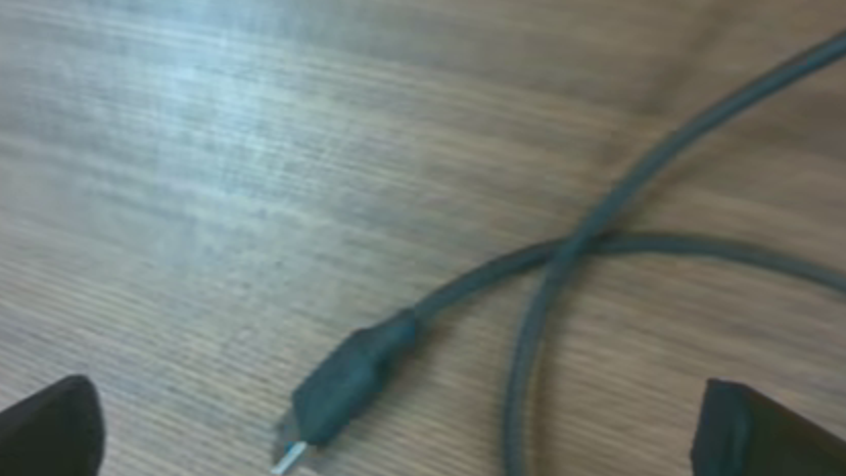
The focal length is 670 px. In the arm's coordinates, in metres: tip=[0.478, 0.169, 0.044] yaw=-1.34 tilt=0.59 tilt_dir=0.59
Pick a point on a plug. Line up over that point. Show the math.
Plug: at (344, 385)
Spot straight below the gripper: (464, 354)
Gap right in the image ≈ -0.028 m
Gap up in the image ≈ -0.008 m
Image right, in the arm's axes = (cos(yaw), sin(yaw)) = (cos(-1.34), sin(-1.34)) = (0.229, -0.973)
Image up, in the arm's axes = (-sin(yaw), cos(yaw)) = (0.973, 0.229)
Move = gap right · image right + gap up · image up = -0.028 · (0.229, -0.973) + (-0.008) · (0.973, 0.229) = (-0.014, 0.025) m
New position = tip + move = (0.478, 0.169) + (-0.014, 0.025) = (0.464, 0.194) m
Distance to move = √((-0.014)² + 0.025²) = 0.029 m
Lined up before moving (within 0.02 m)? 0.029 ≥ 0.02, so no
